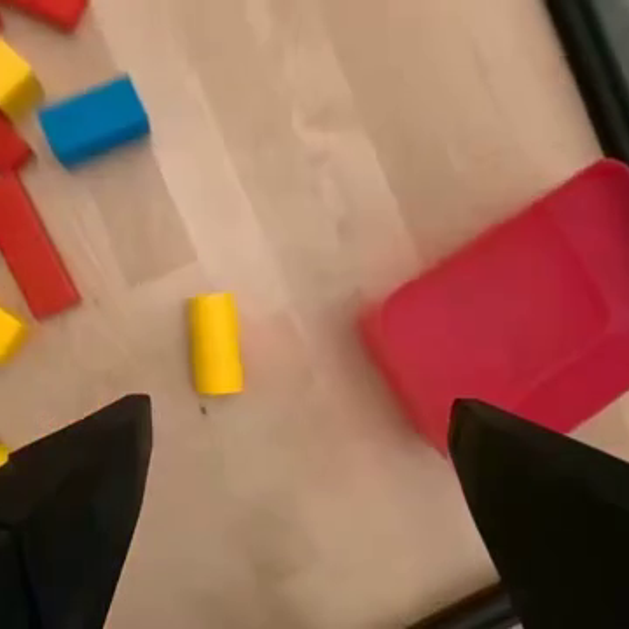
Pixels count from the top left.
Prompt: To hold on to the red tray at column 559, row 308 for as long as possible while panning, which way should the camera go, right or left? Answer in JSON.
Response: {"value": "right"}

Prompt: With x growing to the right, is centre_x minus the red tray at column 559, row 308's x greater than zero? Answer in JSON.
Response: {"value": "no"}

